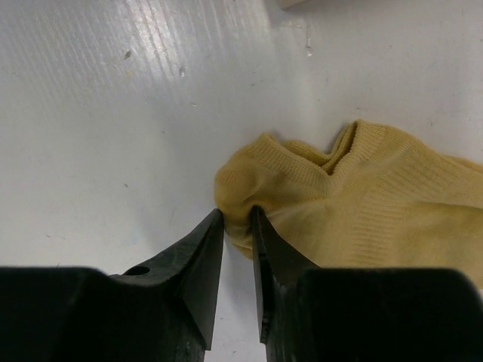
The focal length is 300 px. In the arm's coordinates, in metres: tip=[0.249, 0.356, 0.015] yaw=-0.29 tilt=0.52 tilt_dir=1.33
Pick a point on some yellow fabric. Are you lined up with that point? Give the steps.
Yellow fabric: at (383, 201)
Spot straight below the gripper: (236, 216)
Offset right in the picture ~ 0.069 m
Offset up in the picture ~ 0.011 m
Picture right, in the arm's axes = (cos(yaw), sin(yaw)) = (cos(-0.29), sin(-0.29)) = (0.958, -0.286)
Picture up, in the arm's axes = (-sin(yaw), cos(yaw)) = (0.286, 0.958)
Move = offset right * picture right + offset up * picture up = 0.069 * (0.958, -0.286) + 0.011 * (0.286, 0.958) = (0.069, -0.009) m
Goal = tip + move = (0.249, 0.356) + (0.069, -0.009) = (0.318, 0.347) m
Distance to move = sqrt(0.069**2 + (-0.009)**2) = 0.070 m
Lined up (within 0.02 m)? 0.070 >= 0.02, so no
